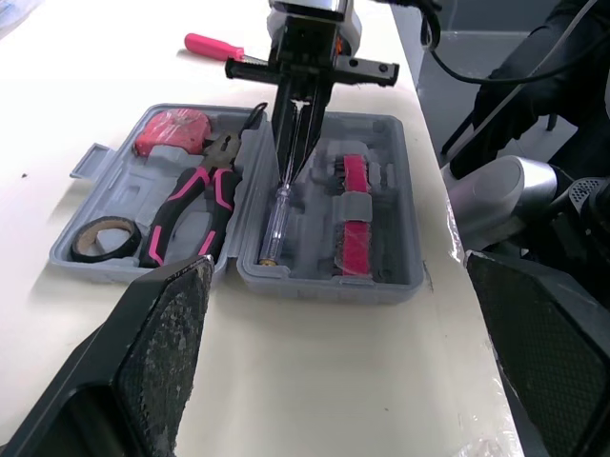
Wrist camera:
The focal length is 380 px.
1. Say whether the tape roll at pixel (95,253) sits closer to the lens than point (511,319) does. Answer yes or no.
No.
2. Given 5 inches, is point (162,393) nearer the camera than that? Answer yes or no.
Yes.
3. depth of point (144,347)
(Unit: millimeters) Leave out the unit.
62
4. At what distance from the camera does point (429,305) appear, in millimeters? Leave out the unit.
237
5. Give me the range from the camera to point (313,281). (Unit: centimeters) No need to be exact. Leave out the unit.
23
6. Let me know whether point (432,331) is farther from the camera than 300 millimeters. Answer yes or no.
No.
